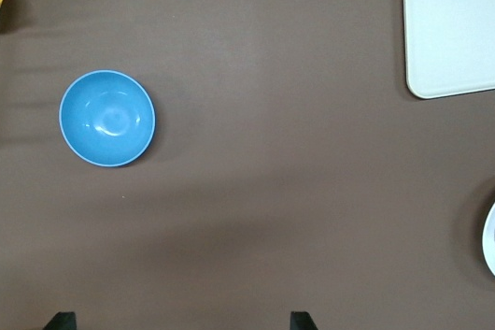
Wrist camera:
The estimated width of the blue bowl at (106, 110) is 0.13 m.
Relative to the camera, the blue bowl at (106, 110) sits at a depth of 0.55 m.
